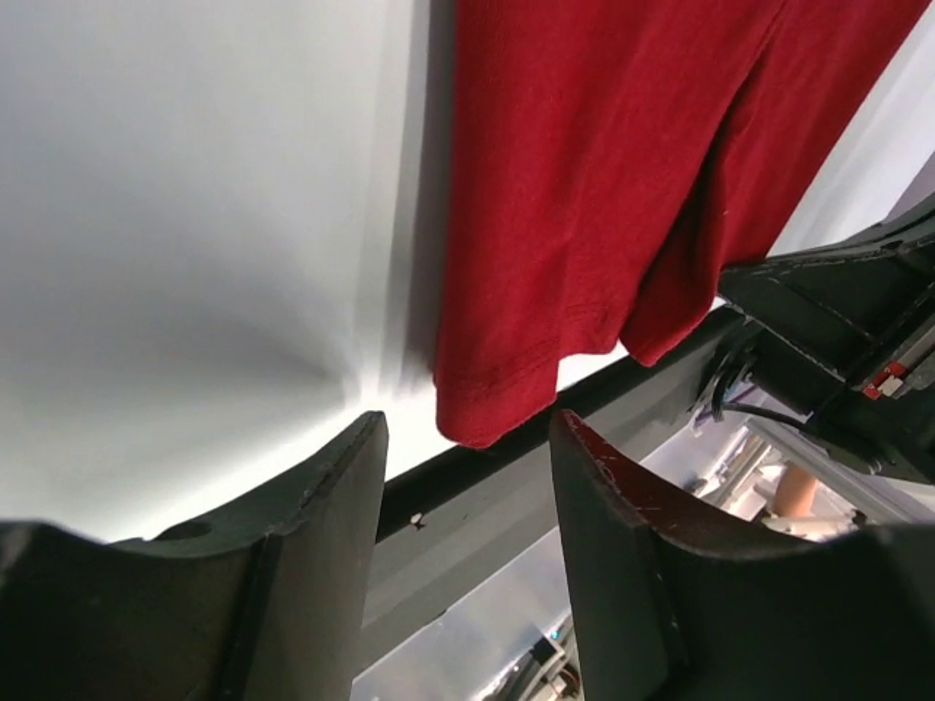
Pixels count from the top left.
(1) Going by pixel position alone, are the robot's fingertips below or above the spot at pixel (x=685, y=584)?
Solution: above
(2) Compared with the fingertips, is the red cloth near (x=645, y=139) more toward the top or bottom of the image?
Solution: top
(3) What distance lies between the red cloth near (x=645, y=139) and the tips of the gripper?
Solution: around 9.6cm
